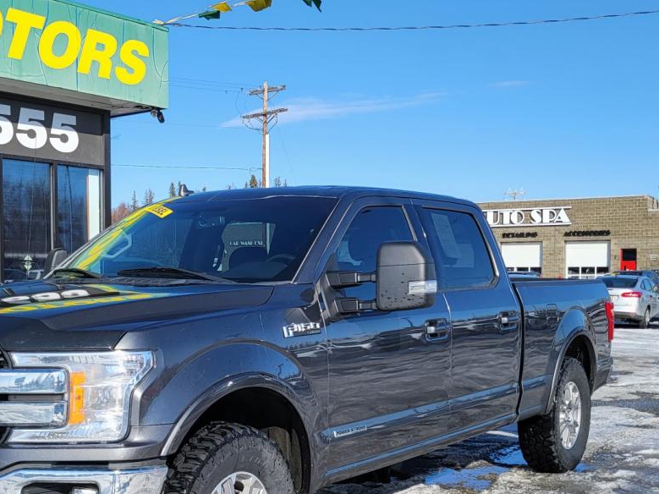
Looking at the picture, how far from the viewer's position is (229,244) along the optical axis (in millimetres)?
4910

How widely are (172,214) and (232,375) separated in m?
1.79

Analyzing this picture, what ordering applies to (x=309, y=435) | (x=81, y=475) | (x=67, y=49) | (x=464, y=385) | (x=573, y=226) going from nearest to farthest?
(x=81, y=475)
(x=309, y=435)
(x=464, y=385)
(x=67, y=49)
(x=573, y=226)

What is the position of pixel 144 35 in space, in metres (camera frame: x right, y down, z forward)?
(-2.69, -3.05, 13.51)

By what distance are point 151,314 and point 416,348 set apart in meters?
1.90

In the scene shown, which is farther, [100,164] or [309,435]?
[100,164]

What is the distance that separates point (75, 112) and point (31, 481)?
1098cm

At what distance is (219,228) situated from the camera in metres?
5.04

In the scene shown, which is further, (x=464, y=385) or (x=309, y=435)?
(x=464, y=385)

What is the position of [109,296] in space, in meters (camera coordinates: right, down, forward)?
(-0.94, 0.21, 3.91)

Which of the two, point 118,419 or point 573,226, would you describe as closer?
point 118,419

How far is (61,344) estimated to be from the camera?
3367mm

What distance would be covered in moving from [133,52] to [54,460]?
35.4ft

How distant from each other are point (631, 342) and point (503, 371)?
16.6m

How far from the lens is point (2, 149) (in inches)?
491

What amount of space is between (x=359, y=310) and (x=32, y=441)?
1.85 m

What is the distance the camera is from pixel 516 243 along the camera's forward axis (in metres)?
61.7

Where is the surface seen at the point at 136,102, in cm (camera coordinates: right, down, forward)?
(-279, -208, 1339)

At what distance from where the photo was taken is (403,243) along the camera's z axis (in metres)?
4.75

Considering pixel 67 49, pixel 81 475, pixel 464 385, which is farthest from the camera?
pixel 67 49

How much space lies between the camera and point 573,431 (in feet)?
24.0

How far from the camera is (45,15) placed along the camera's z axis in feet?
40.0

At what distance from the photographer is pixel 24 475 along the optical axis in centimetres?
329
